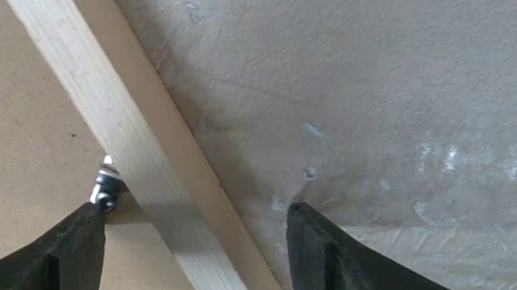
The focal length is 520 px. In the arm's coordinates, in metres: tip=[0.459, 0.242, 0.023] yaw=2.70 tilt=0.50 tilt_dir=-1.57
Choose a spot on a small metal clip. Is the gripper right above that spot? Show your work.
Small metal clip: pixel (105, 188)
Going straight down, the gripper lands at: (195, 213)
Error right in the image ≈ -0.026 m
Error up in the image ≈ 0.006 m
Image right, in the arm's axes = (cos(yaw), sin(yaw)) = (cos(2.70), sin(2.70)) = (-0.904, 0.427)
Image up, in the arm's axes = (-sin(yaw), cos(yaw)) = (-0.427, -0.904)
Move = error right · image right + error up · image up = -0.026 · (-0.904, 0.427) + 0.006 · (-0.427, -0.904) = (0.021, -0.017) m
Goal = tip + move = (0.459, 0.242) + (0.021, -0.017) = (0.480, 0.225) m
Distance to move = √(0.021² + (-0.017)²) = 0.027 m
Lined up (within 0.02 m)? 0.027 ≥ 0.02, so no
